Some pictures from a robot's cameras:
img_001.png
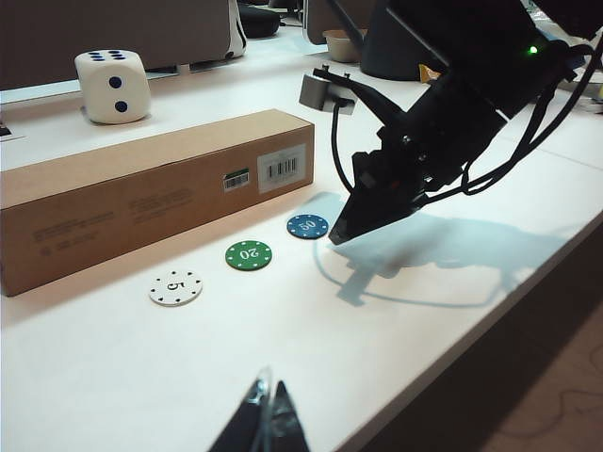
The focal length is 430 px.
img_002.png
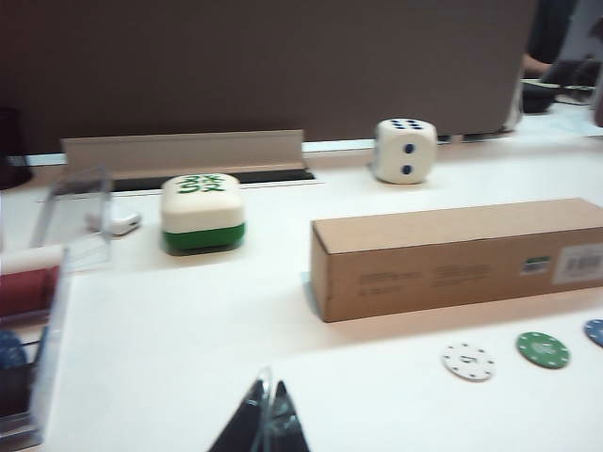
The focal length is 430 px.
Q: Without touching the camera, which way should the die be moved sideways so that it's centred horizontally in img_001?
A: right
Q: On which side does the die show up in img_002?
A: right
